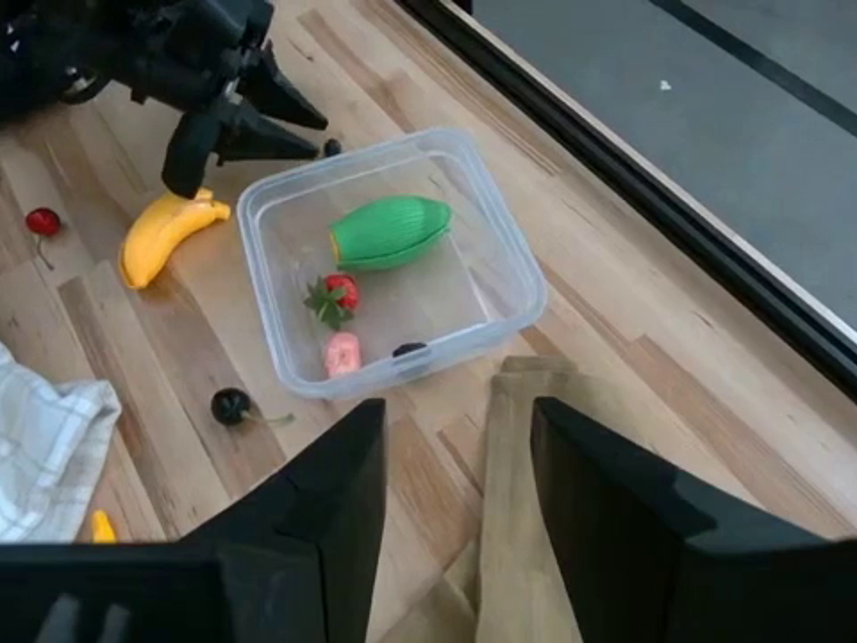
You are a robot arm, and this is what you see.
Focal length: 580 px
Q: What's the remaining forward stroke to the strawberry at (334, 295) (cm)? A rough figure will do. Reply in plain English.
A: 28 centimetres.
Q: Say the depth of the banana at (175, 215). (Unit: cm) A rough figure will do. Reply in plain English.
A: About 45 centimetres from the camera.
Q: Where does the strawberry at (334, 295) sit, left or right, with respect to the gripper? Reply in plain English.
A: The answer is left.
